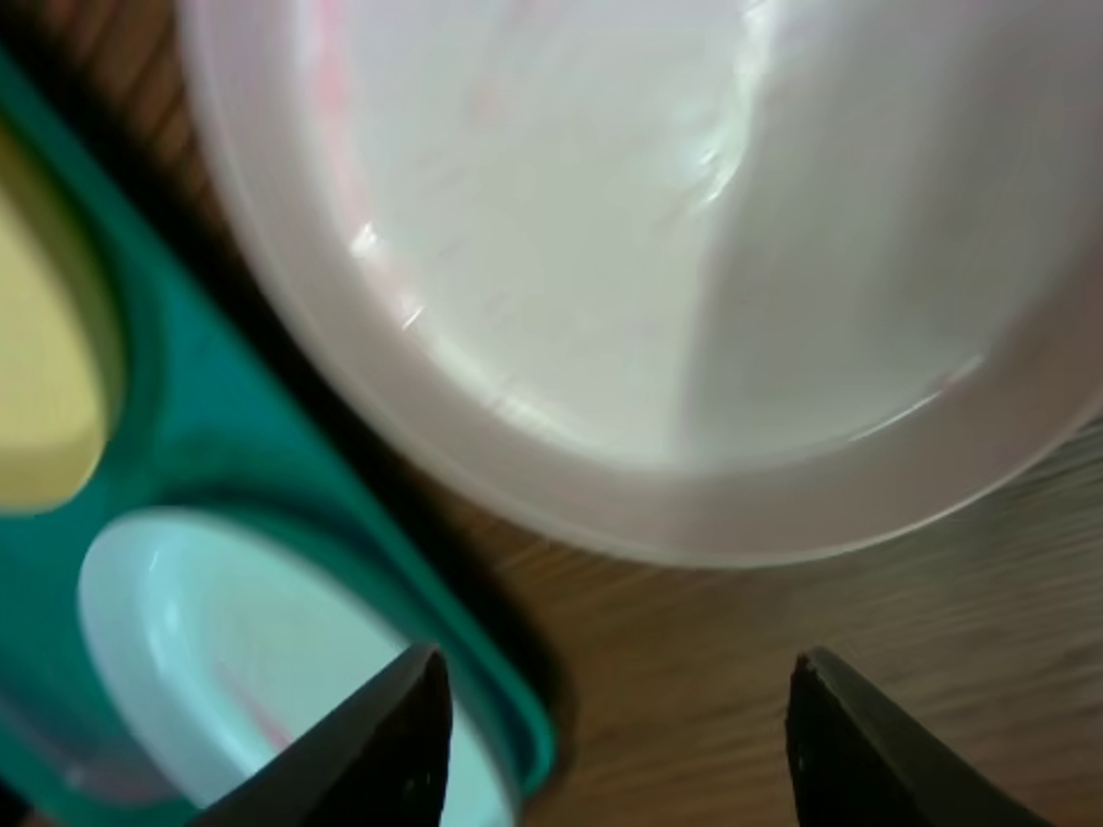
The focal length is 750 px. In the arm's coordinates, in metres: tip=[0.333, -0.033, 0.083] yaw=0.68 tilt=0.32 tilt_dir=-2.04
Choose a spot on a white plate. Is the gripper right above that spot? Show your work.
White plate: at (727, 263)
Where the gripper would land: (732, 369)
Error right in the image: about -0.004 m
Error up in the image: about 0.024 m
Image right, in the arm's axes = (cos(yaw), sin(yaw)) = (cos(0.68), sin(0.68)) = (0.778, 0.629)
Image up, in the arm's axes = (-sin(yaw), cos(yaw)) = (-0.629, 0.778)
Move = error right * image right + error up * image up = -0.004 * (0.778, 0.629) + 0.024 * (-0.629, 0.778) = (-0.018, 0.016) m
Target = tip + move = (0.333, -0.033) + (-0.018, 0.016) = (0.315, -0.017) m
Distance to move = sqrt((-0.018)^2 + 0.016^2) = 0.024 m
Lined up (within 0.02 m)? 0.024 >= 0.02, so no
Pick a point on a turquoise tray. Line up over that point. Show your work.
Turquoise tray: at (217, 449)
Where the gripper would land: (732, 369)
Error right in the image: about -0.159 m
Error up in the image: about -0.057 m
Image right, in the arm's axes = (cos(yaw), sin(yaw)) = (cos(0.68), sin(0.68)) = (0.778, 0.629)
Image up, in the arm's axes = (-sin(yaw), cos(yaw)) = (-0.629, 0.778)
Move = error right * image right + error up * image up = -0.159 * (0.778, 0.629) + (-0.057) * (-0.629, 0.778) = (-0.088, -0.144) m
Target = tip + move = (0.333, -0.033) + (-0.088, -0.144) = (0.245, -0.177) m
Distance to move = sqrt((-0.088)^2 + (-0.144)^2) = 0.169 m
Lined up before moving (within 0.02 m)? 0.169 >= 0.02, so no
